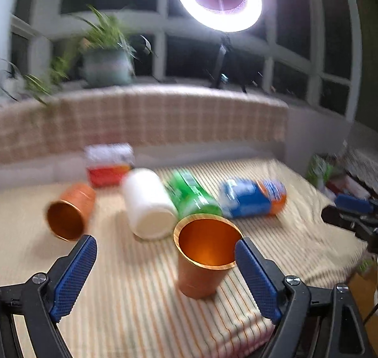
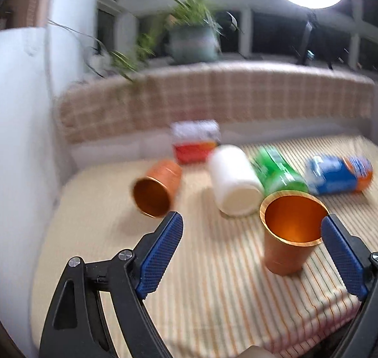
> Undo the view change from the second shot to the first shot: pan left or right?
left
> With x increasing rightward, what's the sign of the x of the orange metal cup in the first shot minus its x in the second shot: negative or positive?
negative
